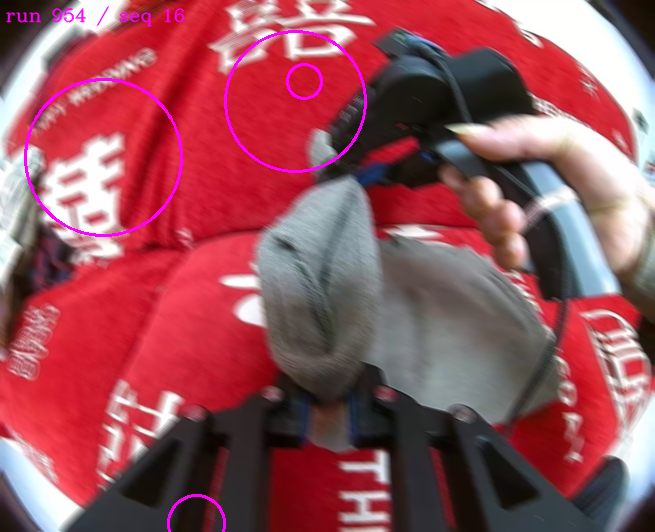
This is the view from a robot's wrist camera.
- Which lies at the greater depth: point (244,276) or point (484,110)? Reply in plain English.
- Ranking point (244,276) and point (484,110) by depth, the farther comes out as point (244,276).
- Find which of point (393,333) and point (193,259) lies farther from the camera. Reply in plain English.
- Comparing point (193,259) and point (393,333), the more distant object is point (193,259).
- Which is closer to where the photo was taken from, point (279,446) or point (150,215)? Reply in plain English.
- Looking at point (279,446) and point (150,215), what sits nearer the lens is point (279,446).
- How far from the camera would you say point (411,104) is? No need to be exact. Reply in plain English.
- The camera is separated from point (411,104) by 10 cm.
